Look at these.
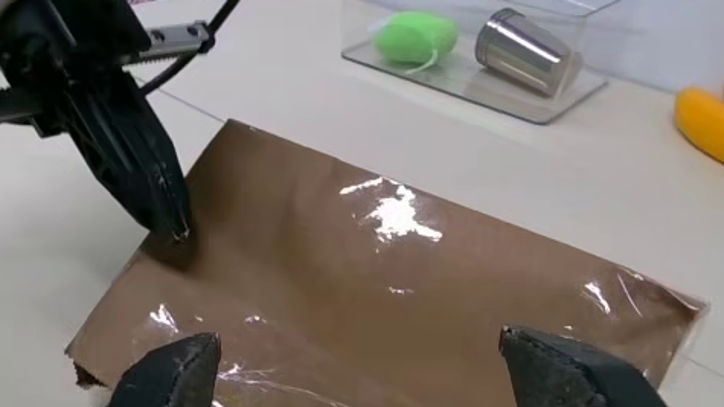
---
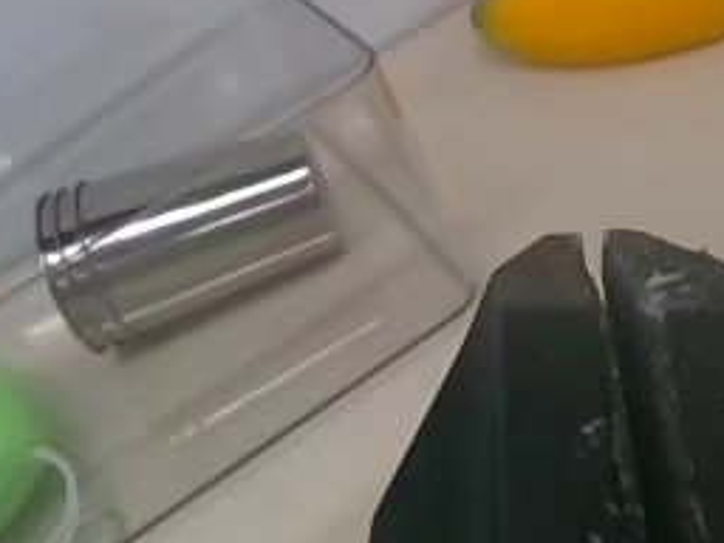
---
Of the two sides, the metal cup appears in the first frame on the right.
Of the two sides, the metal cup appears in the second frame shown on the left.
